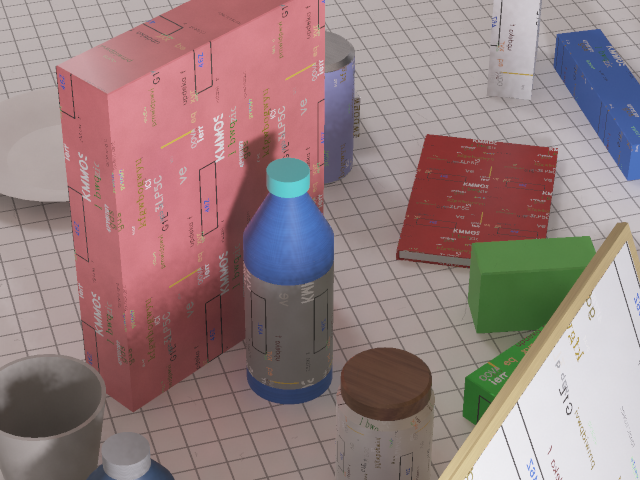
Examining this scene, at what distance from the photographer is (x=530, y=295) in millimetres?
1338

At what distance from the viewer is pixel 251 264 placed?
1.229 meters

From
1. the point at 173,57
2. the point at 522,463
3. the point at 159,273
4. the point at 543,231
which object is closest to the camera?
the point at 522,463

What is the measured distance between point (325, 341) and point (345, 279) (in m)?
0.145

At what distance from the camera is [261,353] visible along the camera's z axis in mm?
1270

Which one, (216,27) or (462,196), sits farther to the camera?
(462,196)

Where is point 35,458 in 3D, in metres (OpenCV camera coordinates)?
(-0.189, 0.145, 1.157)

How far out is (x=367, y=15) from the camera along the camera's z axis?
175.0 centimetres

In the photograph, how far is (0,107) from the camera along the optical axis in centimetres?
157.7

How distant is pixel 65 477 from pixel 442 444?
0.897ft

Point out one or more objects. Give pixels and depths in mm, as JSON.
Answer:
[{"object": "block", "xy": [523, 280], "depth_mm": 1328}, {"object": "bottle", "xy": [288, 290], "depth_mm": 1226}]

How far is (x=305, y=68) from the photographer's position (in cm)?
125.9

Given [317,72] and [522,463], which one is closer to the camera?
[522,463]

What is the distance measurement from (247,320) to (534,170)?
1.195ft

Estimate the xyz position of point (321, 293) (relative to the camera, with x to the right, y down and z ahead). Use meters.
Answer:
(0.001, 0.038, 1.241)

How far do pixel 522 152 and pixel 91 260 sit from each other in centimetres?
47.1

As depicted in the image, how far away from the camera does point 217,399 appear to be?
1.296 metres

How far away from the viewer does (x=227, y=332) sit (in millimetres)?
1329
